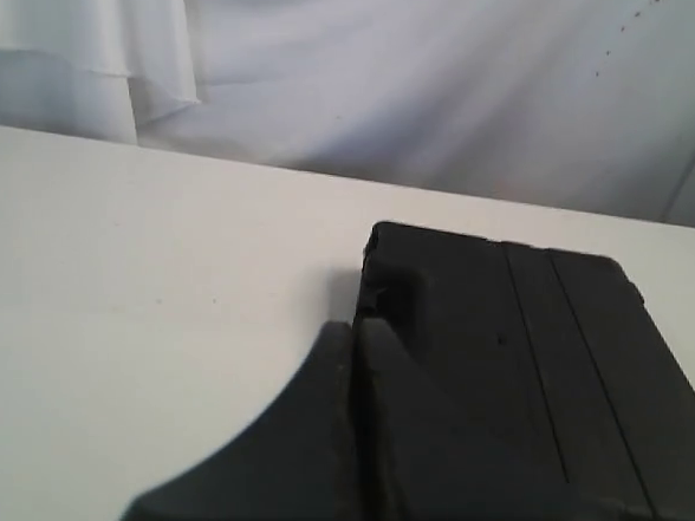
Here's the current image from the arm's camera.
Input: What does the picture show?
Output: A gripper's dark fingers are in front of a black, case-like object on a white surface, with pale sheeting behind.
Input: How far are the case at pixel 531,376 and pixel 158,436 from each other? Give it in inches.
Output: about 9.0 inches
Input: Range to the case at pixel 531,376? Give it in inches.
Output: about 14.2 inches
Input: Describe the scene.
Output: A black, case-like object with two grooves running along it rests on a plain white surface. The dark fingers of a gripper reach in from the bottom of the view, partly in front of it. Behind the surface hangs pale, wrinkled sheeting with a few small dark reddish spots at the upper right.
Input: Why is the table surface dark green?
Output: The surface isn't dark green; it is white.
Input: Is pixel 338,477 at less than 3.1 inches from the camera?
Output: yes
